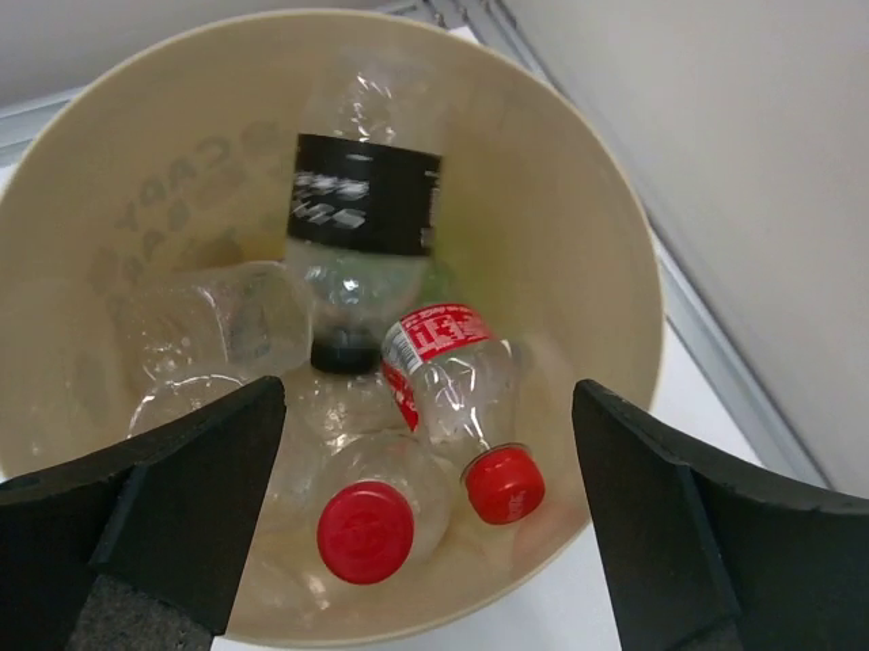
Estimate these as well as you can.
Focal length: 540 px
(1) The dark-labelled bottle at (364,204) or the red cap at (504,486) — which is the hand nearer to? Reply in plain English.
Solution: The red cap is nearer.
